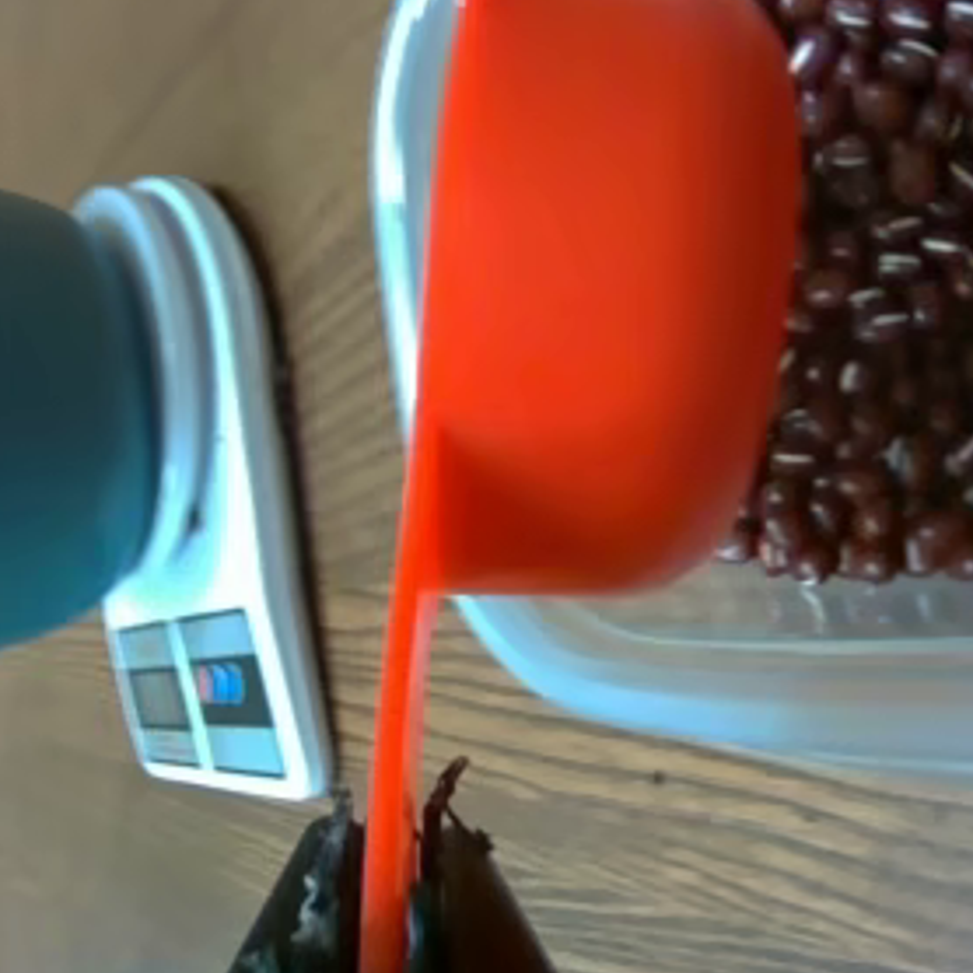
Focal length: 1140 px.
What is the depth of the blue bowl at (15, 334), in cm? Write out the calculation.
True span ≈ 13.8 cm
Edges: (17, 197), (17, 642)
Span in pixels = 642 − 197 = 445 px
Depth = focal length × true span / span in pixels = 1140 × 13.8 / 445 = 35.4 cm
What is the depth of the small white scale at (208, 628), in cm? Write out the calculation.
True span ≈ 21.3 cm
Edges: (147, 179), (231, 789)
Span in pixels = √((231 − 147)² + (789 − 179)²) = 616 px
Depth = focal length × true span / span in pixels = 1140 × 21.3 / 616 = 39.4 cm
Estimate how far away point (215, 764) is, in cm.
40.5
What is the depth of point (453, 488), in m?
0.093
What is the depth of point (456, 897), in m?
0.076
